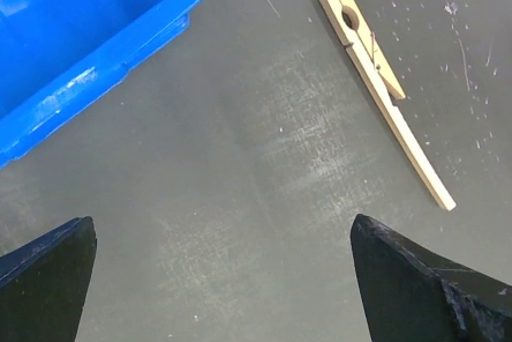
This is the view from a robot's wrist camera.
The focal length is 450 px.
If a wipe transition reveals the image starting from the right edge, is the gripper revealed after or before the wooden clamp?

after

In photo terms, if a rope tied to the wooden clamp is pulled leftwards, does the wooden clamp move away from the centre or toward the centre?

toward the centre

